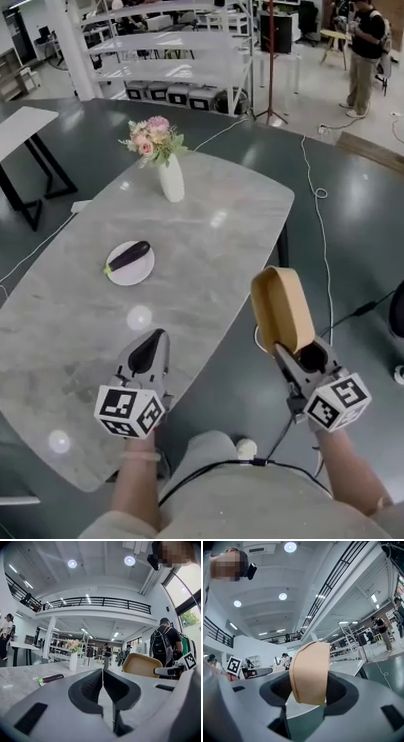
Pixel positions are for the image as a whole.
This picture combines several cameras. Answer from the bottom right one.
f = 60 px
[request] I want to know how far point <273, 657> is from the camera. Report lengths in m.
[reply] Close to 3.598 metres.
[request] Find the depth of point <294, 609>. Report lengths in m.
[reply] About 5.781 metres.
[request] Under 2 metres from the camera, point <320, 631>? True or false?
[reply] false
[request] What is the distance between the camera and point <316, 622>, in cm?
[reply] Looks like 317.0 centimetres.
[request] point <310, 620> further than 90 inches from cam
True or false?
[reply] true
